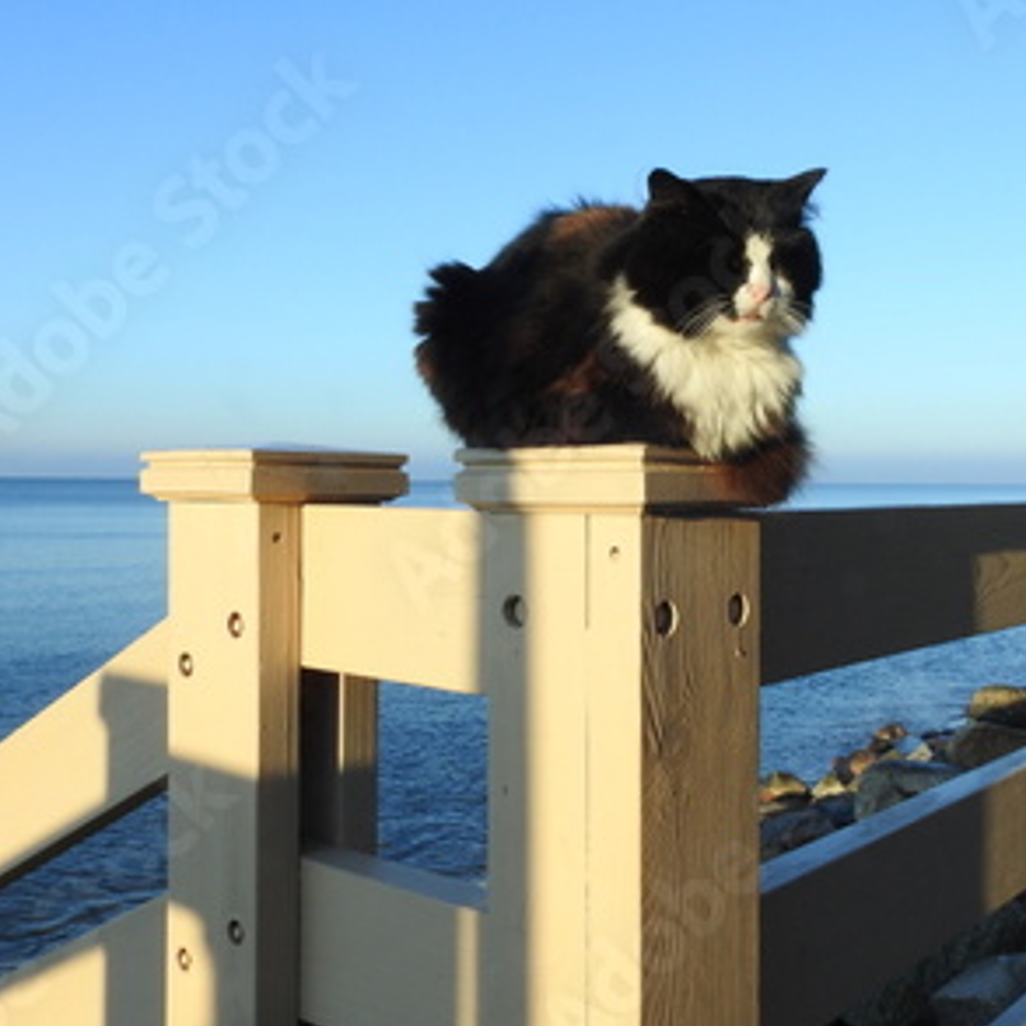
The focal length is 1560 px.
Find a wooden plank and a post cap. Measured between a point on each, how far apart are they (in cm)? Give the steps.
Wooden plank: pixel (985, 569), depth ≈ 205.8 cm
Post cap: pixel (586, 477), depth ≈ 143.4 cm
Difference across the image ≈ 51.8 cm
Depth difference = 205.8 − 143.4 = 62.4 cm
Distance = √(difference across the image² + depth difference²) = √(51.8² + 62.4²) = 81.1 cm
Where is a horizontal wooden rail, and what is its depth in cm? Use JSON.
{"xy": [985, 842], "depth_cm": 210.0}
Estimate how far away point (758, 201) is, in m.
2.321
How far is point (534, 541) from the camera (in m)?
1.488
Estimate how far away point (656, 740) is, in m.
1.453
